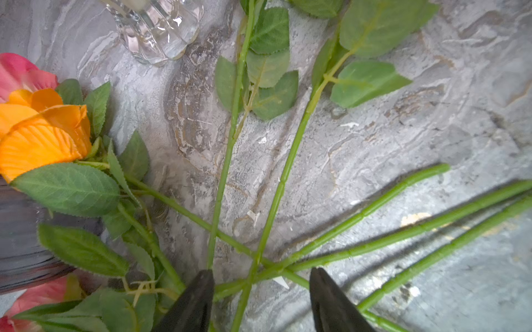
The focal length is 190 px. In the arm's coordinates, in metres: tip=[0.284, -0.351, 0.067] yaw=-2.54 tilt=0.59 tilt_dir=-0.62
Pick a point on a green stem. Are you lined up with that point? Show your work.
Green stem: at (442, 251)
Where the gripper would land: (276, 243)
Error right in the picture ≈ 0.110 m
Error up in the picture ≈ 0.001 m
Picture right, in the arm's axes = (cos(yaw), sin(yaw)) = (cos(-2.54), sin(-2.54)) = (-0.824, -0.566)
Picture up, in the arm's axes = (-sin(yaw), cos(yaw)) = (0.566, -0.824)
Move = error right × picture right + error up × picture up = 0.110 × (-0.824, -0.566) + 0.001 × (0.566, -0.824) = (-0.090, -0.063) m
Goal = tip + move = (0.284, -0.351) + (-0.090, -0.063) = (0.194, -0.414) m
Distance to move = √((-0.090)² + (-0.063)²) = 0.110 m
Lined up (within 0.02 m)? 0.110 ≥ 0.02, so no
